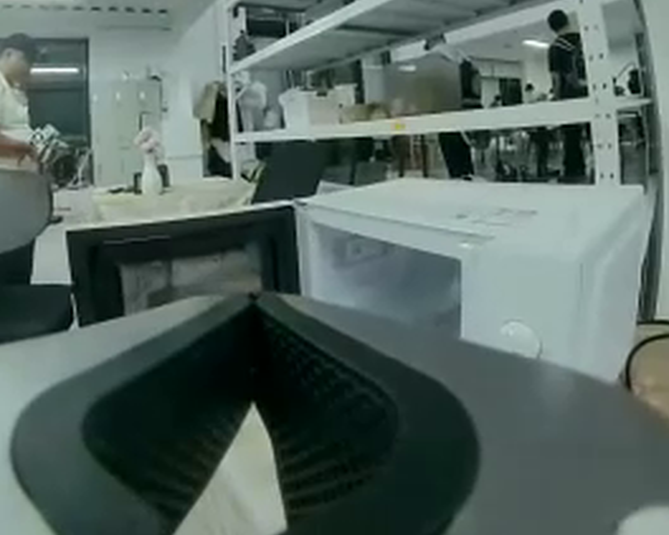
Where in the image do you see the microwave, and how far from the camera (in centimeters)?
[477, 262], 38.4 centimeters

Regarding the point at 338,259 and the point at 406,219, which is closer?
the point at 406,219

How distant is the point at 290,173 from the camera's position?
4.283ft

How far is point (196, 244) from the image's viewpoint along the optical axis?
1.800ft

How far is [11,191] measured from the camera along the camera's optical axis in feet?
0.27

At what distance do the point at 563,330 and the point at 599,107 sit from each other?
24.15 inches

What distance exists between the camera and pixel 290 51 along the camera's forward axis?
5.230 ft

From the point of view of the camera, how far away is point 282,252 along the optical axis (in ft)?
2.01

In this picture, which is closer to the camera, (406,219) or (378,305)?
(406,219)

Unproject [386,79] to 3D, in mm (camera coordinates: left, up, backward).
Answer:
(-231, 731, -1422)

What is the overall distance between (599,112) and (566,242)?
561mm

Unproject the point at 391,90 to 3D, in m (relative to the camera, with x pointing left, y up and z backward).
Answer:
(-0.248, 0.687, -1.427)

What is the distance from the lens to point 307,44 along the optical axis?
1479mm

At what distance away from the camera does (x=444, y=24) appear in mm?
1434

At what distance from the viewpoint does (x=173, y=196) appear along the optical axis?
64.79 inches

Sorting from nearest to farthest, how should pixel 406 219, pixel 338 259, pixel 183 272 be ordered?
pixel 406 219, pixel 183 272, pixel 338 259

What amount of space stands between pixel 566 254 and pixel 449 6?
1.29 metres

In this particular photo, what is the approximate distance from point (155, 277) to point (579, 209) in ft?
1.80
